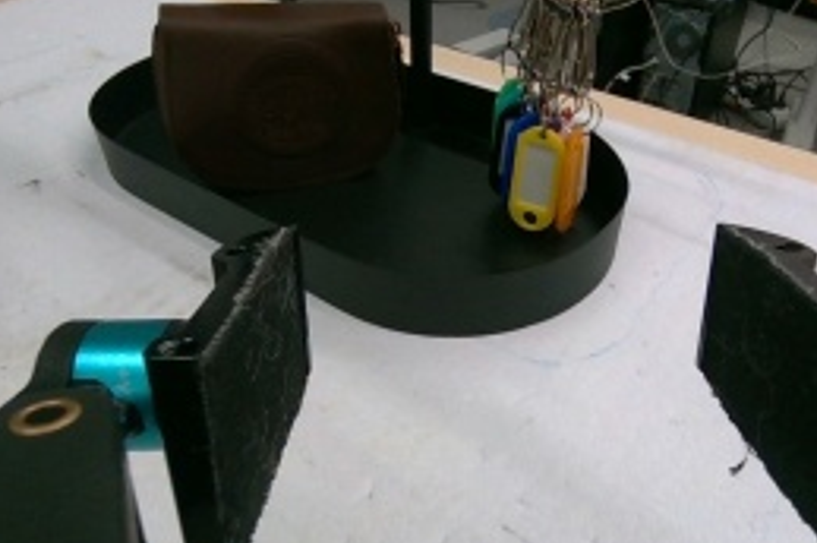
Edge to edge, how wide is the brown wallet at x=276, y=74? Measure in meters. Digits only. 0.107
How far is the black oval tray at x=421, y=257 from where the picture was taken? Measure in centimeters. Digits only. 30.4
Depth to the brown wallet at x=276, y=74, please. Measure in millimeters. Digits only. 302
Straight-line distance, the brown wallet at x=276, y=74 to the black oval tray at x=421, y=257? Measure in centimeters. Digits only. 10.3
